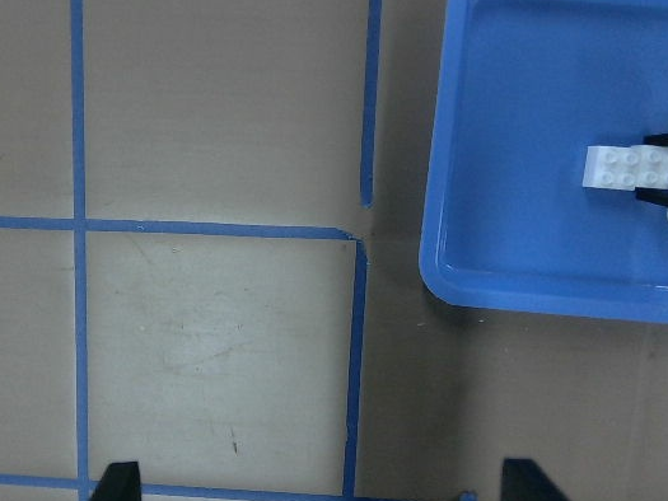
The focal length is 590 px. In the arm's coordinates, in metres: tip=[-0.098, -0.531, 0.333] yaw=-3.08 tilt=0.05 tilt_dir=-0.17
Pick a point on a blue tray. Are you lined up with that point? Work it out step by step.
Blue tray: at (561, 55)
Where the gripper would land: (317, 281)
Gap right in the picture ≈ 0.194 m
Gap up in the picture ≈ 0.178 m
Picture right, in the arm's axes = (cos(yaw), sin(yaw)) = (cos(-3.08), sin(-3.08)) = (-0.998, -0.062)
Picture up, in the arm's axes = (-sin(yaw), cos(yaw)) = (0.062, -0.998)
Move = gap right × picture right + gap up × picture up = 0.194 × (-0.998, -0.062) + 0.178 × (0.062, -0.998) = (-0.183, -0.190) m
Target = tip + move = (-0.098, -0.531) + (-0.183, -0.190) = (-0.281, -0.721) m
Length of the move = √((-0.183)² + (-0.190)²) = 0.264 m
Lined up (within 0.02 m)? 0.264 ≥ 0.02, so no
